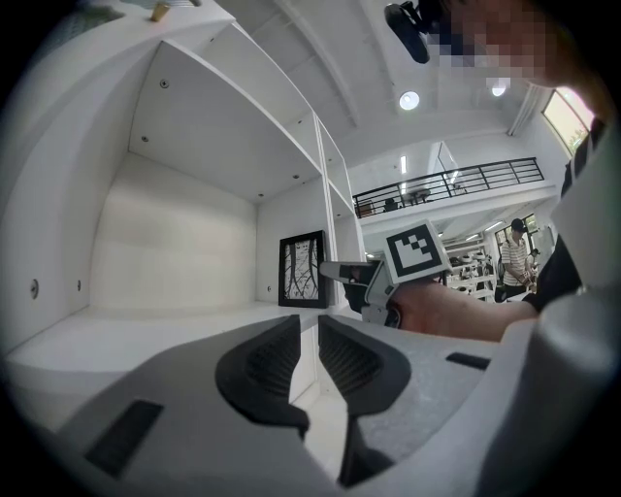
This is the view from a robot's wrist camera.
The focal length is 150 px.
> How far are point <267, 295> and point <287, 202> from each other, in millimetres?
265
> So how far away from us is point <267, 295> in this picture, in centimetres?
38.2
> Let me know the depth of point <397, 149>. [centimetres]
377.2
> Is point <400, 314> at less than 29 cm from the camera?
yes
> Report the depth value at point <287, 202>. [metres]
0.394
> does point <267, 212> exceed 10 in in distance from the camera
yes
